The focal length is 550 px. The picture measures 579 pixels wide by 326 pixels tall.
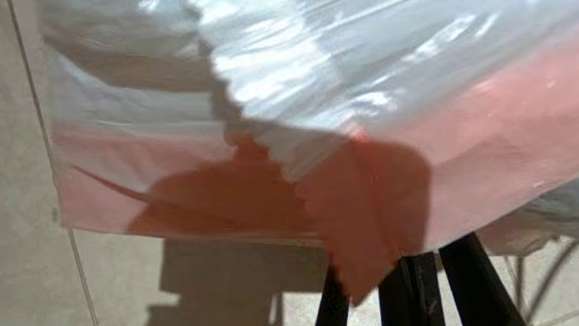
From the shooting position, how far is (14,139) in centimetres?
43.6

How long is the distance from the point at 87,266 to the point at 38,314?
4.7cm

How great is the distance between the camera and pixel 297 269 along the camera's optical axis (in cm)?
41.9

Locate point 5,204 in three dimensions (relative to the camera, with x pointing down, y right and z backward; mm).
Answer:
(31, -207, -424)

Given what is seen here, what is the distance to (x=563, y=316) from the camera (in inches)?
15.88

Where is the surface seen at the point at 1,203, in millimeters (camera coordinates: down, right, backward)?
(31, -210, -424)

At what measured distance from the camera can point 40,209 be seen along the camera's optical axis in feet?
1.389

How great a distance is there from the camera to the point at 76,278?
412 mm

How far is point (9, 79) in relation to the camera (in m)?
0.448

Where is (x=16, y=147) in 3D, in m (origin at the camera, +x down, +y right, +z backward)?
(-0.011, -0.203, -0.434)

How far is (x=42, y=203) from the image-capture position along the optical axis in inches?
16.72

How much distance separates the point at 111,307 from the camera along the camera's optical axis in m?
0.408

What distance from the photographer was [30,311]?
1.330 feet
